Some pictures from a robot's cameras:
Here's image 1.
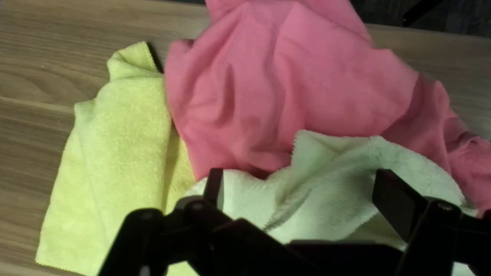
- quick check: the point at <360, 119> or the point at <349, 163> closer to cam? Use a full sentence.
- Between the point at <360, 119> and the point at <349, 163>, the one more in the foreground is the point at <349, 163>.
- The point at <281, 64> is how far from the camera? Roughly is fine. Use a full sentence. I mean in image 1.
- In camera coordinates, the point at <281, 64> has a depth of 8 inches.
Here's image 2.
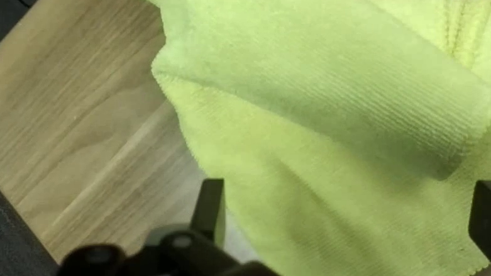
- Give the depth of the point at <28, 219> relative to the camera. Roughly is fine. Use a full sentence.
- The point at <28, 219> sits 10 inches from the camera.
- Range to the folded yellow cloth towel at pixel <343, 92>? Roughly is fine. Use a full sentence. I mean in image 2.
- The z-distance from the camera to the folded yellow cloth towel at pixel <343, 92> is 7 inches.
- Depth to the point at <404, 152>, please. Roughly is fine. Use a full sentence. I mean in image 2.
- Relative to the camera, the point at <404, 152> sits at a depth of 7 inches.
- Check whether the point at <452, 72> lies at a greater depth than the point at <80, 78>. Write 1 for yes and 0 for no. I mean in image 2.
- 0
